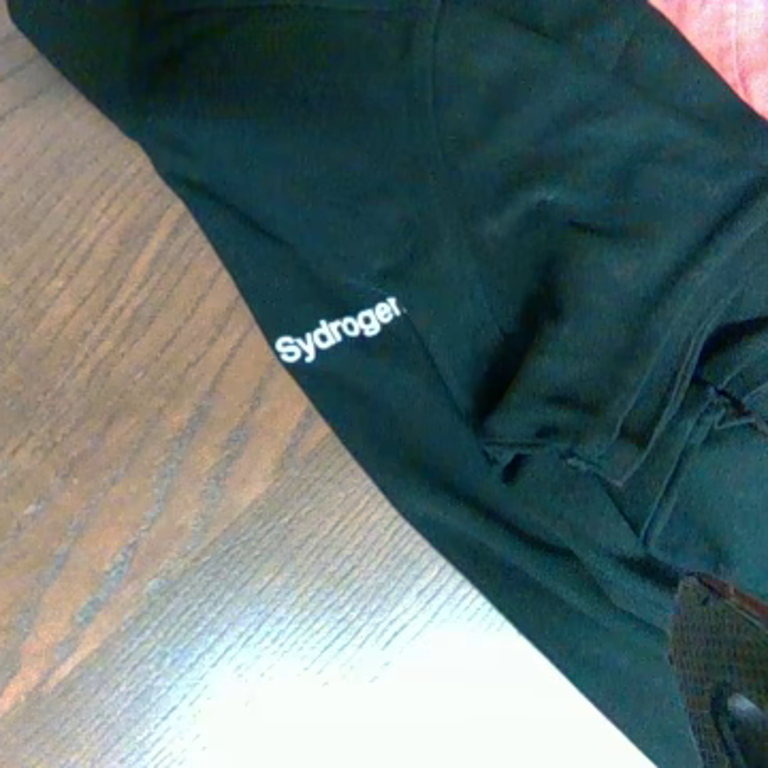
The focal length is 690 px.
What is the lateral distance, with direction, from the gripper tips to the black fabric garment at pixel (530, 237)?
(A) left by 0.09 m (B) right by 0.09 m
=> B
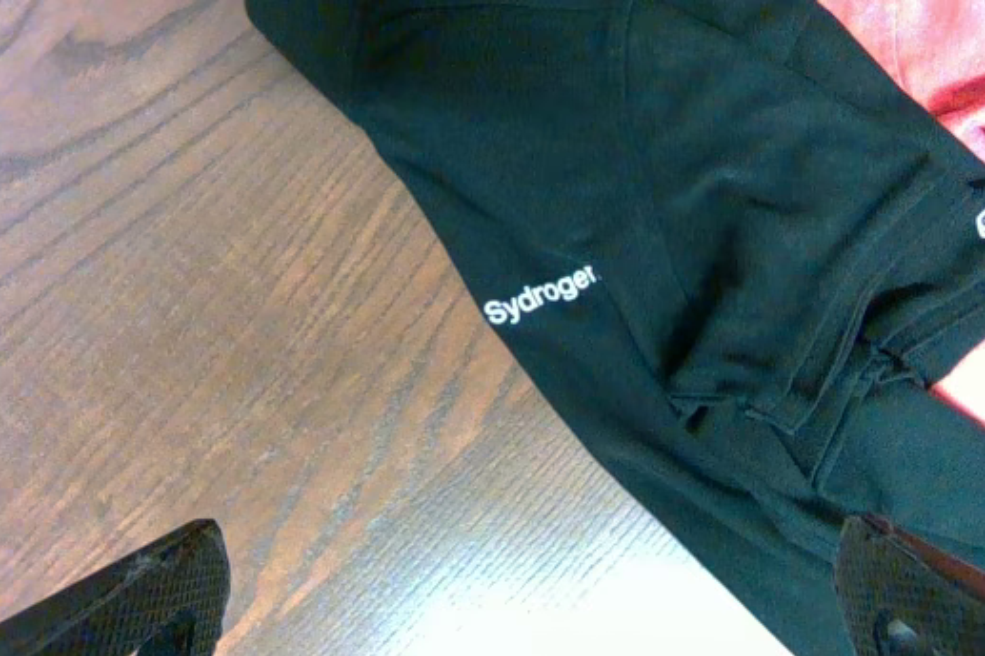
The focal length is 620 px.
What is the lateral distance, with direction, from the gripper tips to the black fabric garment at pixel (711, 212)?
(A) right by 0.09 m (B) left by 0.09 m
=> A
